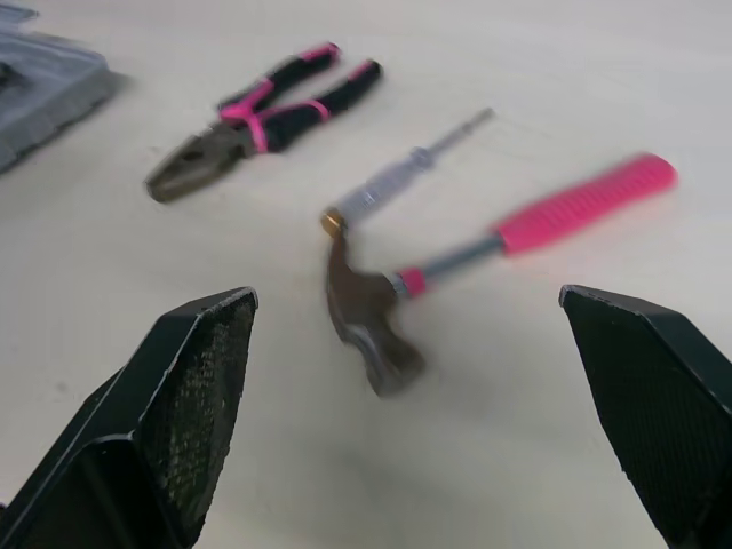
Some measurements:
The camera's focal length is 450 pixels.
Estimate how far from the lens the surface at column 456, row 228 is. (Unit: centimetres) 20.2 cm
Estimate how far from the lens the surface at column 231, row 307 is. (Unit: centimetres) 8.7 cm
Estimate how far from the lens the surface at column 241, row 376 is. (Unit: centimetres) 9.1 cm
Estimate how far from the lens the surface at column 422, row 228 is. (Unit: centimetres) 20.2 cm
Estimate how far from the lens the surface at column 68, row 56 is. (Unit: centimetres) 27.7 cm
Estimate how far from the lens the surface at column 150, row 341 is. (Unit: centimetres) 6.7 cm
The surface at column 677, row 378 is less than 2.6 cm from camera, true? Nope
